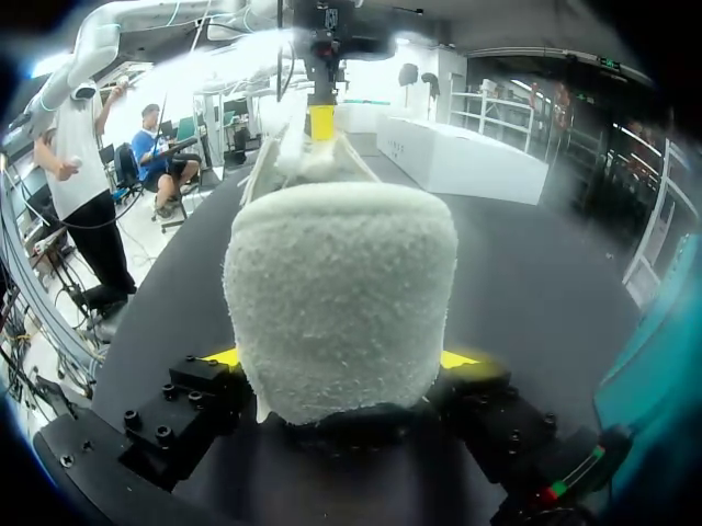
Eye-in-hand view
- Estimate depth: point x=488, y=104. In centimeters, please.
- 268.7 centimeters.
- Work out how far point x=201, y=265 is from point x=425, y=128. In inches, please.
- 14.5 inches.
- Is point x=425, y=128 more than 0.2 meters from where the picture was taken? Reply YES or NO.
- YES.
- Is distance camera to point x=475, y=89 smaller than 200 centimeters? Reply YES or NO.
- NO.
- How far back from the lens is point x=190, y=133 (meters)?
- 1.461 meters.
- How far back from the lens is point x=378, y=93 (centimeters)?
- 341.4 centimeters.
